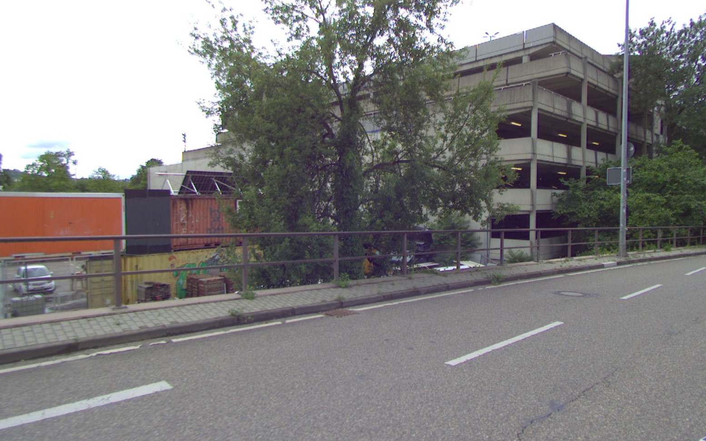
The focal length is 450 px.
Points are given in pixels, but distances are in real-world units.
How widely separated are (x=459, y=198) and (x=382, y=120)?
3.14m

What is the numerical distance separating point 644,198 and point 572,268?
43.1 feet

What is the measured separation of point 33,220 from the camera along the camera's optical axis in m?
18.5

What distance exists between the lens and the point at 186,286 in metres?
23.0

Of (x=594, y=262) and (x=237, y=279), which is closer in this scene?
(x=237, y=279)

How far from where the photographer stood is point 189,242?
2305 centimetres

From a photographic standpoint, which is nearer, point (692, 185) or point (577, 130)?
point (692, 185)

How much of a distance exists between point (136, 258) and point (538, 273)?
17719 millimetres

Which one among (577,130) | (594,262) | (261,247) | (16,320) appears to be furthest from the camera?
(577,130)

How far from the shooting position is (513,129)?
112 feet

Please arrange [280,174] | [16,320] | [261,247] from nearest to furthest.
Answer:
[280,174] < [261,247] < [16,320]

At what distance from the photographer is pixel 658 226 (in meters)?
22.7

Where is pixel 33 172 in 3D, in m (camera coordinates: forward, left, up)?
(66.70, 47.27, 6.85)

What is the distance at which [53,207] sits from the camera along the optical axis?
62.2ft

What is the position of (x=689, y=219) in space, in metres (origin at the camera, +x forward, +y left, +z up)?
(23.65, -17.50, 0.03)

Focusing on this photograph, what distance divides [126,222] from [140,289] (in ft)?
10.3

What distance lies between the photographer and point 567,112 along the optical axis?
28.4m

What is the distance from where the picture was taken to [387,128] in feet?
40.1

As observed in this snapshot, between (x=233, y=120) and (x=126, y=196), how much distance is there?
11729 mm

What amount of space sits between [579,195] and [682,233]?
5424 millimetres

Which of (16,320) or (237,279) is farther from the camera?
(16,320)

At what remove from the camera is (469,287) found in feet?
32.8

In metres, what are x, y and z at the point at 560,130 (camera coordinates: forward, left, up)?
(35.06, -16.07, 6.66)
